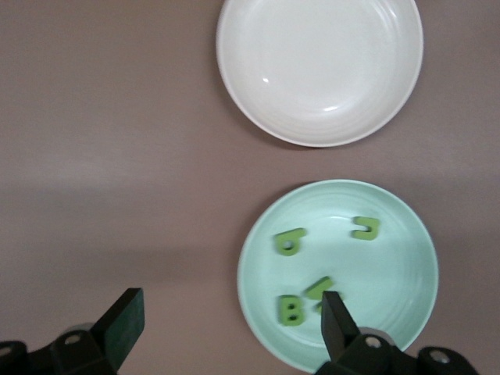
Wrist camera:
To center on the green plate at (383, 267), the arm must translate right.
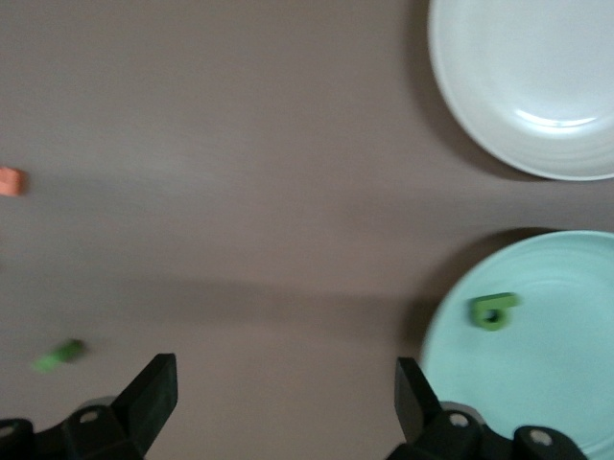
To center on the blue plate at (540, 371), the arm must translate right.
